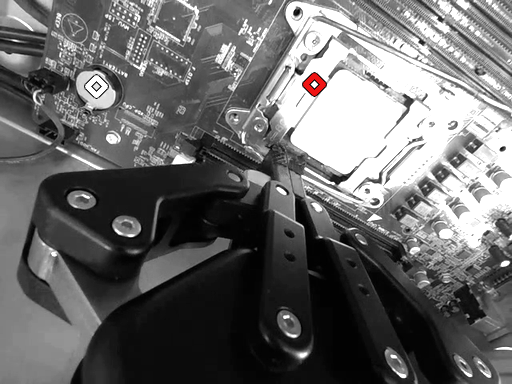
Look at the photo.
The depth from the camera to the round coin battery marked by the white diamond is 15.5 centimetres.
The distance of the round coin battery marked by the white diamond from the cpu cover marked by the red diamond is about 10.6 centimetres.
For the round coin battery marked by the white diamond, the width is 2.2 centimetres.
